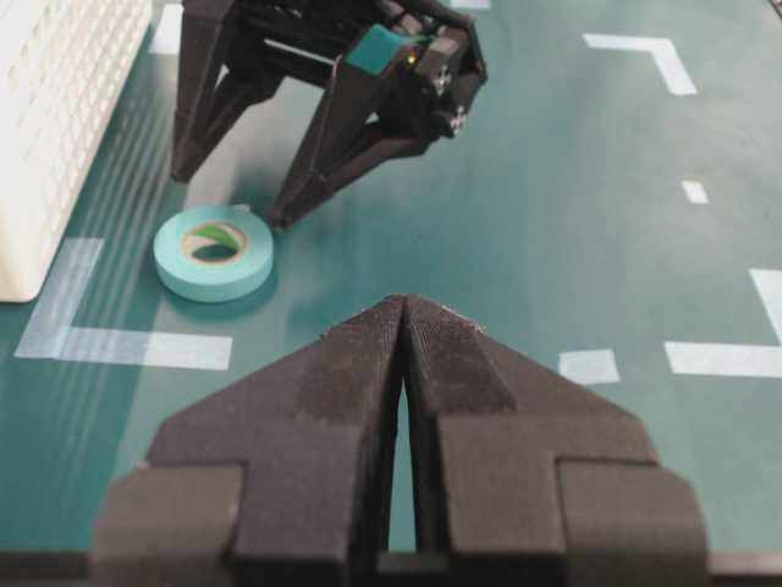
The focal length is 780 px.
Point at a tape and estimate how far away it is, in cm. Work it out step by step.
Location: (199, 278)
Edges: (154, 254), (273, 254)
Size in pixels = 273 - 154 = 119 px
True size ≈ 5.2 cm
Distance from the camera = focal length * true size / size in pixels = 780 * 5.2 / 119 = 34.1 cm
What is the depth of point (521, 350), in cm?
34.1
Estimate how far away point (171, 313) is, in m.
0.338
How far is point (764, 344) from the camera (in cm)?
35.5
